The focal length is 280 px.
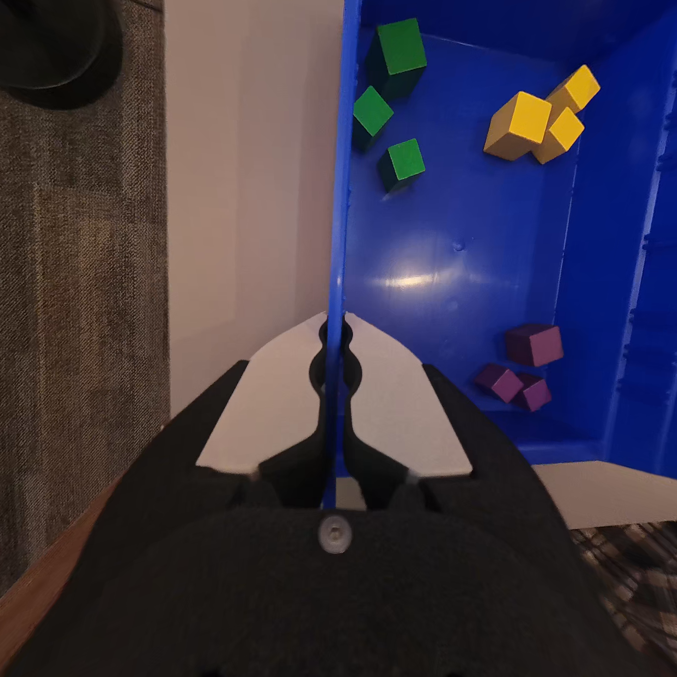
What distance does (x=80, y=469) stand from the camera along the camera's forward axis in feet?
3.00

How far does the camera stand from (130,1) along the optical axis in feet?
2.48

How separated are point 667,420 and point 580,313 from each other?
0.261 feet

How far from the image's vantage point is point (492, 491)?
2.37 inches

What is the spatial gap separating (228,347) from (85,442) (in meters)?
1.06

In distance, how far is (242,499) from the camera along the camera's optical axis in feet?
0.20

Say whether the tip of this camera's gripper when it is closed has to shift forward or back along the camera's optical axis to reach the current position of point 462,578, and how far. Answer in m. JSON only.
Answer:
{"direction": "back", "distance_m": 0.099}

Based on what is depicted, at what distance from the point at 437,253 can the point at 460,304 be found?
42mm

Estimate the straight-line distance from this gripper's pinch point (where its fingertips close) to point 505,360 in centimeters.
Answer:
16.0

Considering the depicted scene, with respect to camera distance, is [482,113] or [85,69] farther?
[85,69]

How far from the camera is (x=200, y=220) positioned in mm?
182

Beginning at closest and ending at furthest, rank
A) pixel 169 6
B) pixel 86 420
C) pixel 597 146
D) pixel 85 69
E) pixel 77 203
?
pixel 169 6 < pixel 597 146 < pixel 85 69 < pixel 77 203 < pixel 86 420

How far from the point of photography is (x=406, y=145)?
170 millimetres

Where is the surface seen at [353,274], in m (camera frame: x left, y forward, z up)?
(-0.010, 0.197, 0.044)

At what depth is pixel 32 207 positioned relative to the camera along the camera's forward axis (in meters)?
0.78

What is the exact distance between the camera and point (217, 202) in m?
0.18

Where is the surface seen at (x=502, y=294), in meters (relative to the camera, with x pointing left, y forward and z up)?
(-0.125, 0.217, 0.034)

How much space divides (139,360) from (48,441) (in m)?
0.37

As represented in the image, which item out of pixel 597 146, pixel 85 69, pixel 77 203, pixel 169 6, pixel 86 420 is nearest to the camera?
pixel 169 6

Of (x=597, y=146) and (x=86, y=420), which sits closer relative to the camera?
(x=597, y=146)

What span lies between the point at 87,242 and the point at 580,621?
44.52 inches

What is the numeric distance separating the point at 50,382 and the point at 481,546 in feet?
3.97

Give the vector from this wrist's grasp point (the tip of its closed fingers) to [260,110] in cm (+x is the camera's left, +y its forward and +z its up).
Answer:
(4.8, 3.5, 13.3)

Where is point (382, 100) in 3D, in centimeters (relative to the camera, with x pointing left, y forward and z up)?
(-2.6, 16.6, 13.9)

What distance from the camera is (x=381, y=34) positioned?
6.20 inches

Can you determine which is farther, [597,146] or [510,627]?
[597,146]

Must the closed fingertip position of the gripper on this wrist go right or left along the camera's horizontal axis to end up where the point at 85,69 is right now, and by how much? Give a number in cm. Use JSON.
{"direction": "left", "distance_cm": 61.8}
